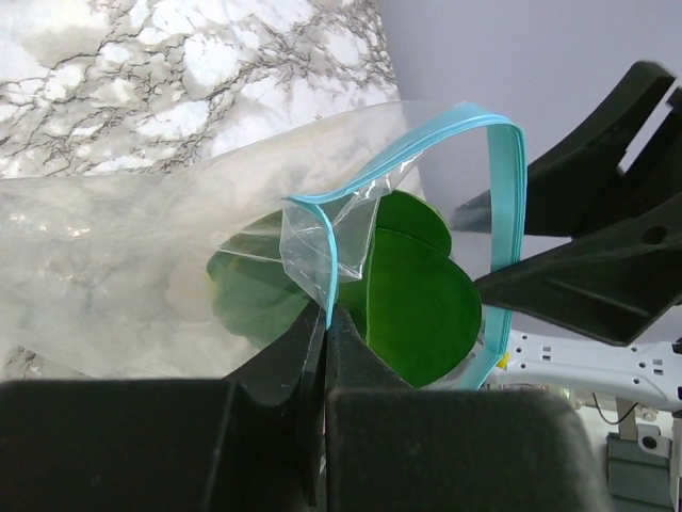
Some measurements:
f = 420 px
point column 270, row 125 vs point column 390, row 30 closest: Point column 270, row 125
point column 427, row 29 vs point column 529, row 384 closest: Point column 529, row 384
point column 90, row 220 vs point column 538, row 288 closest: Point column 538, row 288
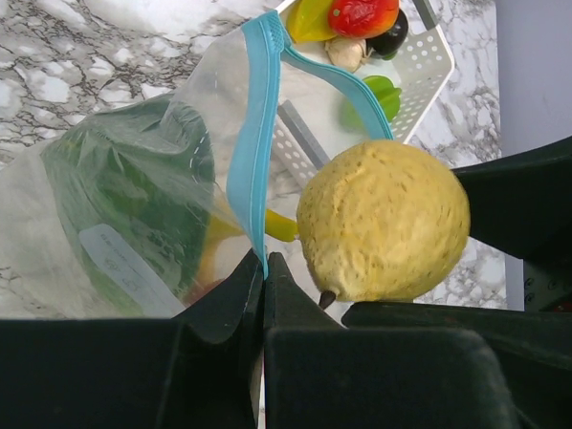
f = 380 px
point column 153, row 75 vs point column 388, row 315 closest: Point column 388, row 315
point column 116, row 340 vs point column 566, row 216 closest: Point column 116, row 340
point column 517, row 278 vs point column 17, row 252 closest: Point column 17, row 252
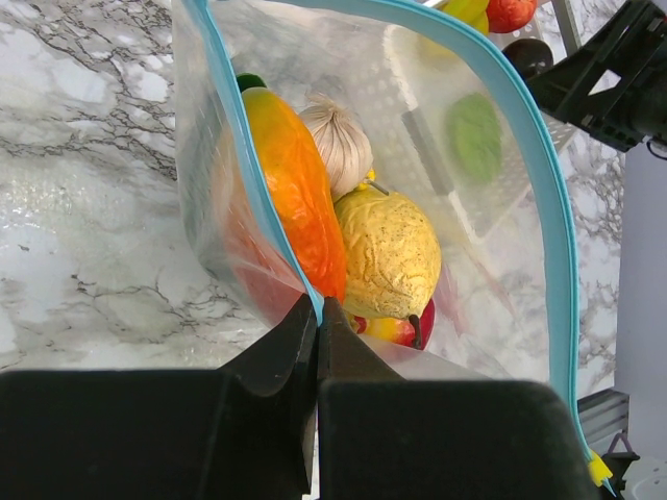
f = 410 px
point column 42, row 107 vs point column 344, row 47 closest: Point column 42, row 107
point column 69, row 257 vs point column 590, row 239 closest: Point column 69, row 257
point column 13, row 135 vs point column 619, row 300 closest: Point column 13, row 135
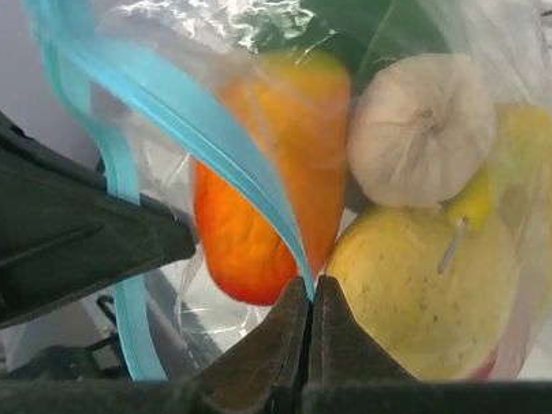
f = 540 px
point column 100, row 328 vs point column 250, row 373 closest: Point column 250, row 373
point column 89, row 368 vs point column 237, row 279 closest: Point column 237, row 279
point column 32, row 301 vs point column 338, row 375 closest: Point column 338, row 375
